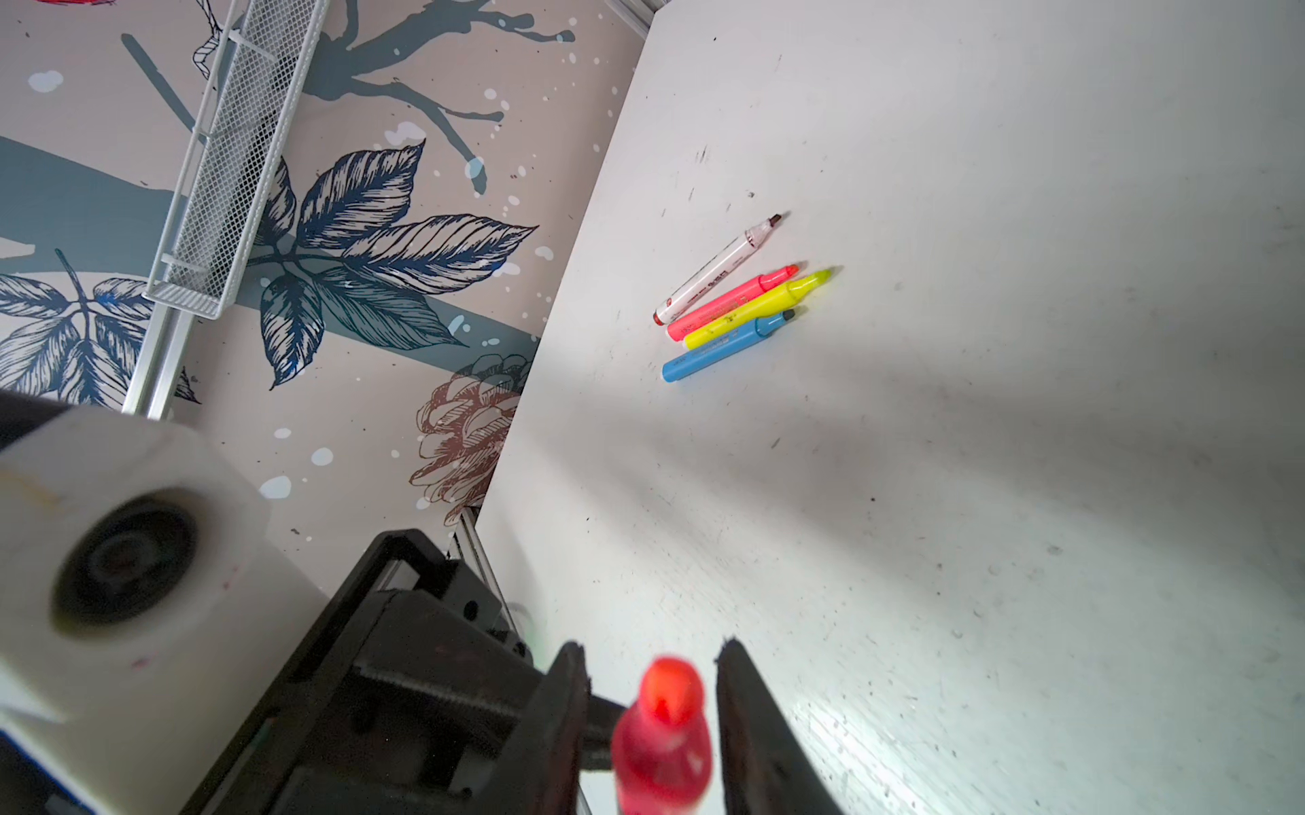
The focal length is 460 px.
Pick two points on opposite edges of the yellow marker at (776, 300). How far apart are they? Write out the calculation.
Physical span ≈ 11.2 cm
Opposite edges: (684, 340), (829, 278)
Span in the image = √((829 − 684)² + (340 − 278)²) = 158 px
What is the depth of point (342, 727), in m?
0.11
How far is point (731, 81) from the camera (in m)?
0.42
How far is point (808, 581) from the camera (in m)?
0.25
